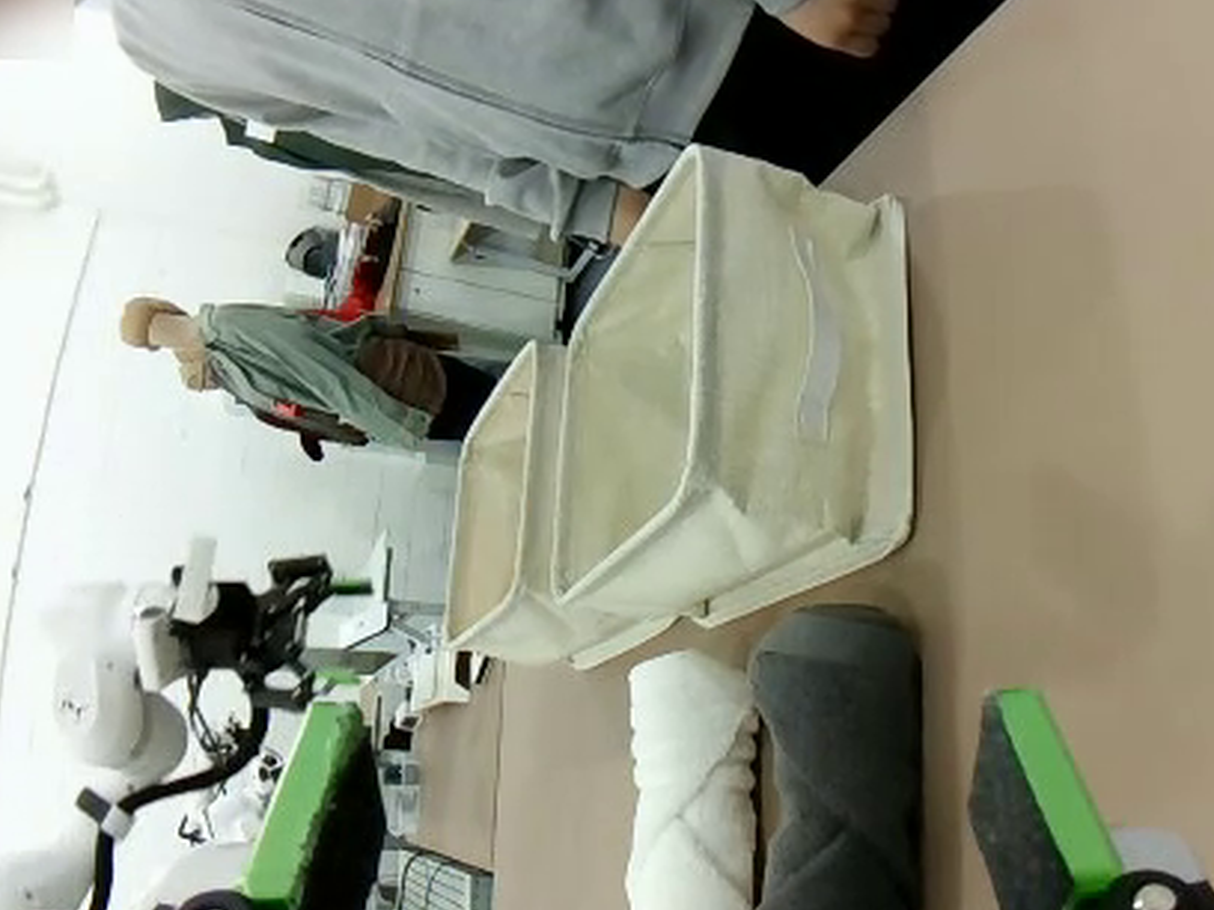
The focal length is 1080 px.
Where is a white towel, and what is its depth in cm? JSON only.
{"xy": [697, 825], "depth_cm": 61.8}
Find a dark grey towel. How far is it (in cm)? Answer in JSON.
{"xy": [834, 673], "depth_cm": 50.9}
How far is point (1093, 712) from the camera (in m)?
0.42
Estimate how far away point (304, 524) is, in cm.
563.6
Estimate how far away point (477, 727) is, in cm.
232.4
